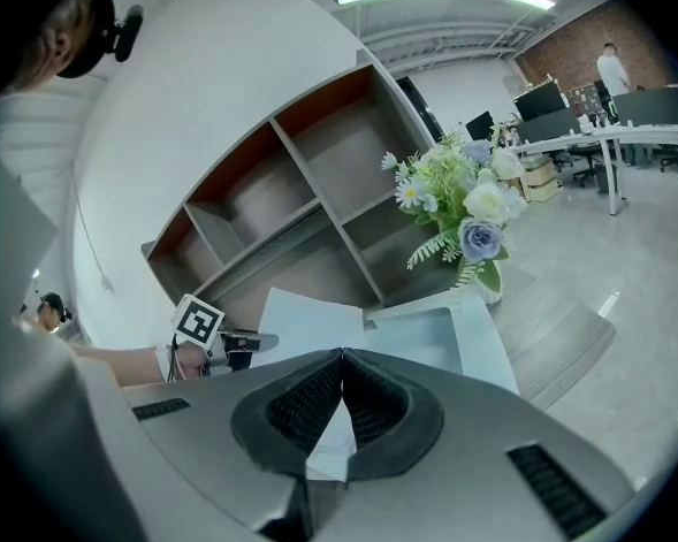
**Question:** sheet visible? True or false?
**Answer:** true

